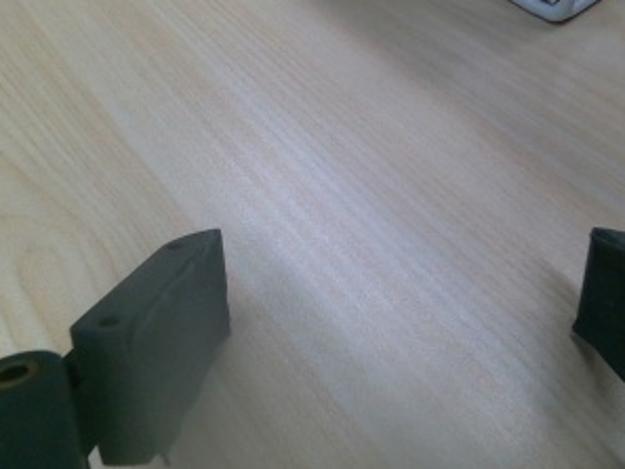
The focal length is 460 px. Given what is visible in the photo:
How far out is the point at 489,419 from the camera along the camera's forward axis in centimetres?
9.1

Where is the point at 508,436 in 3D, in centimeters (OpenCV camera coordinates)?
(4.0, 4.1, 8.9)

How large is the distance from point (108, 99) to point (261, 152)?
5.2 centimetres

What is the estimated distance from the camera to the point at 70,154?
0.13 m

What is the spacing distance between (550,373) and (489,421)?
0.68 inches

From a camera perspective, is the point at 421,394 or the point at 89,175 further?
the point at 89,175

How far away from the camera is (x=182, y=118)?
137mm

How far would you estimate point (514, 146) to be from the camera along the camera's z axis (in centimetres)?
12.1

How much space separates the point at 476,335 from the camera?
0.324ft

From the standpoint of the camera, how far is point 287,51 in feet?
0.48

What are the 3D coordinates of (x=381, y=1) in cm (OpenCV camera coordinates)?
(2.4, -8.1, 15.5)

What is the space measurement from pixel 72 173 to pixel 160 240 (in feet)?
0.12

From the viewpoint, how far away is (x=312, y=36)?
14.9 cm

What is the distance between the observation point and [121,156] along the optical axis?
132 mm

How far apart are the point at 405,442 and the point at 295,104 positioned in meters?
0.10

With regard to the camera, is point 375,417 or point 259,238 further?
point 259,238

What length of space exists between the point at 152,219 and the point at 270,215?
30 millimetres

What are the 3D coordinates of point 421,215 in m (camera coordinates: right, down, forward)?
(0.028, -0.005, 0.114)

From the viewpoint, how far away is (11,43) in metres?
0.16

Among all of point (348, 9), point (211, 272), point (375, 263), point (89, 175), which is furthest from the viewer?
point (348, 9)

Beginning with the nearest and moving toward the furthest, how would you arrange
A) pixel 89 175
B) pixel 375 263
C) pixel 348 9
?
1. pixel 375 263
2. pixel 89 175
3. pixel 348 9

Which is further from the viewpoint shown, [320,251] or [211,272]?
[320,251]
